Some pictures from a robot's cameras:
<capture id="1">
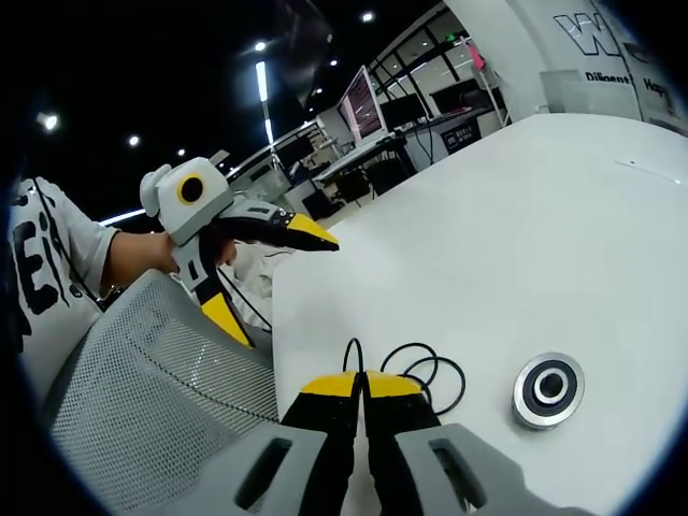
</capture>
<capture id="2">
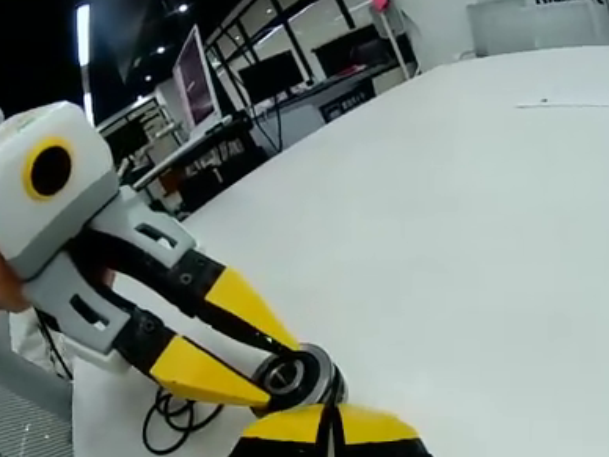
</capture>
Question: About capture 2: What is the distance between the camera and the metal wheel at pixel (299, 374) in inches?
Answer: 5.1

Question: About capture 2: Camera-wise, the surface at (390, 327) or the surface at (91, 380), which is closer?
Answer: surface at (390, 327)

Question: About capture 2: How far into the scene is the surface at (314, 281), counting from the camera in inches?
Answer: 8.7

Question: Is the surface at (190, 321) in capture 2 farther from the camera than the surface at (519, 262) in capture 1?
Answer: Yes

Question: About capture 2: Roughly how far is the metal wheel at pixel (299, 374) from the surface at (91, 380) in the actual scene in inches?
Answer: 9.8

